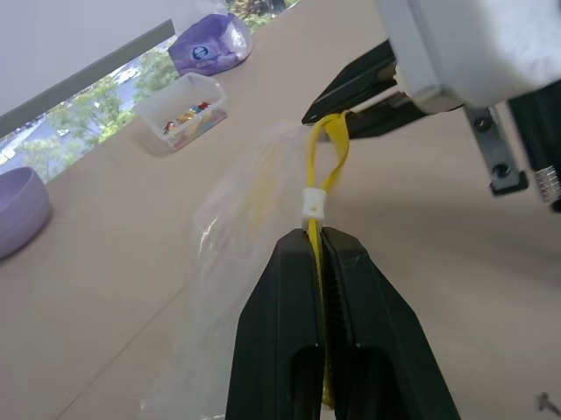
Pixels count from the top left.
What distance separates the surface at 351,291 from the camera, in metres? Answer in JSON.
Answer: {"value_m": 0.066}
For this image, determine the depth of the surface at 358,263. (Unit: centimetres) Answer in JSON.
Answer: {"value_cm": 7.2}
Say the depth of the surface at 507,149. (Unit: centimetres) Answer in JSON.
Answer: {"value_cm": 12.7}
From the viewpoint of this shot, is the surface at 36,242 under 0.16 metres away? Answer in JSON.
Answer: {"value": false}
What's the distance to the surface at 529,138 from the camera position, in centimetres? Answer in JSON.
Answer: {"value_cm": 11.8}
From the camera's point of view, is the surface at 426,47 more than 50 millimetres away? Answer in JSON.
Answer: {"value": true}
